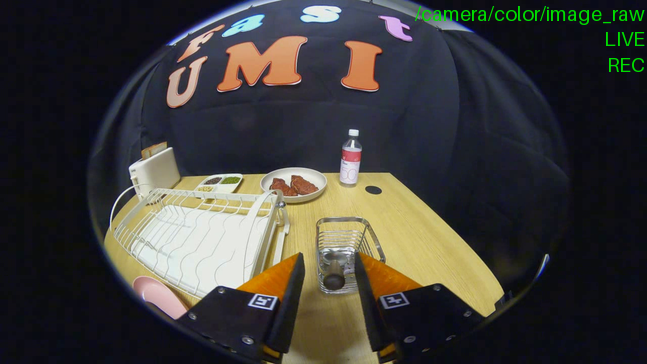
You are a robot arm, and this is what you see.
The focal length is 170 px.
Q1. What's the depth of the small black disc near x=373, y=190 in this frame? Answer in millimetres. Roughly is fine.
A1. about 495 millimetres

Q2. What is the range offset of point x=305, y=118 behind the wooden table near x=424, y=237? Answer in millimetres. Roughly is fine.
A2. about 248 millimetres

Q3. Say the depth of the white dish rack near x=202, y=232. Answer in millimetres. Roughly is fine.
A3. about 253 millimetres

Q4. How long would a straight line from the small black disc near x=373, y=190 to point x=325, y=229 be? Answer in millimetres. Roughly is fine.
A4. about 247 millimetres

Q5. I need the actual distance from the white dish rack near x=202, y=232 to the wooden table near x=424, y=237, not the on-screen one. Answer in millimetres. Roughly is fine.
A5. about 467 millimetres

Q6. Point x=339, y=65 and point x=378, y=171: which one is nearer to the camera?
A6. point x=339, y=65

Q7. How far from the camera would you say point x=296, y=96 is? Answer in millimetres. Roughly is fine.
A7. about 498 millimetres

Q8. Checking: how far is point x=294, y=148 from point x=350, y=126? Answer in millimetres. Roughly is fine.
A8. about 234 millimetres

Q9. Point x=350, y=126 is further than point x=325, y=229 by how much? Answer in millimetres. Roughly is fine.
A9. about 266 millimetres

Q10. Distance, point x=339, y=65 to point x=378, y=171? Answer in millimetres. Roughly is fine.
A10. about 533 millimetres

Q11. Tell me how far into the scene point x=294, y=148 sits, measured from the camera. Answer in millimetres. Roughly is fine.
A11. about 602 millimetres

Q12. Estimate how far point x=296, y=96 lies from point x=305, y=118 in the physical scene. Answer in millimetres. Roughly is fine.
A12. about 104 millimetres

